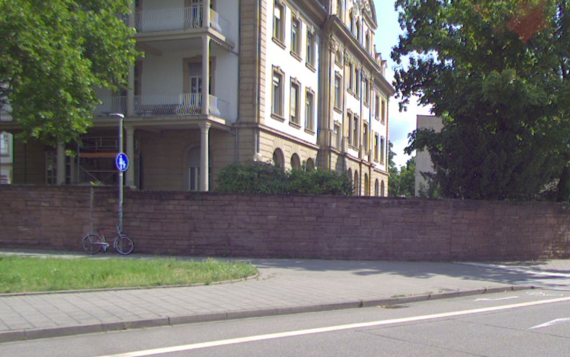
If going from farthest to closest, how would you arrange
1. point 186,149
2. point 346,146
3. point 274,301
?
point 346,146, point 186,149, point 274,301

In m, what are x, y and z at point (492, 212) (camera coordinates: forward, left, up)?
(22.55, -8.04, -1.24)

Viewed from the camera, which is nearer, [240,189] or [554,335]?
[554,335]

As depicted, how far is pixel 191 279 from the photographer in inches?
512

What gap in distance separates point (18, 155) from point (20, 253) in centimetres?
2258

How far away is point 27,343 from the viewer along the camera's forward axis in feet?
25.4

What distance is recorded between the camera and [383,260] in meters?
20.7

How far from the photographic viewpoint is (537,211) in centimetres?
2347

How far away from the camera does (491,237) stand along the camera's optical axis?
22.6 m

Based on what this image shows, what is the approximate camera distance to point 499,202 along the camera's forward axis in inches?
895

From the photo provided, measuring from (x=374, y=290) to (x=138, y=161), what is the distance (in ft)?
85.6

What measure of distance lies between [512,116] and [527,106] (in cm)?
86

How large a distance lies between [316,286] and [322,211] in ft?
26.4

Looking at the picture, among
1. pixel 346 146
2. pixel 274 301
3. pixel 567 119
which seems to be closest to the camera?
pixel 274 301

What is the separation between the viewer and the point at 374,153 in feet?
202

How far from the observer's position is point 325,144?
144 feet

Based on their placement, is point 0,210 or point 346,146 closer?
point 0,210

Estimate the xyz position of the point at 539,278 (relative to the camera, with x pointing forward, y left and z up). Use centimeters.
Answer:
(1676, -745, -279)

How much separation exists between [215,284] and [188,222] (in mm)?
8567

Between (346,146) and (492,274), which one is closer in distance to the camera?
(492,274)

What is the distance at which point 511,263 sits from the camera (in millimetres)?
20935

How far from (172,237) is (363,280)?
29.4 ft

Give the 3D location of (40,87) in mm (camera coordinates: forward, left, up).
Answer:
(22956, 8811, 3104)
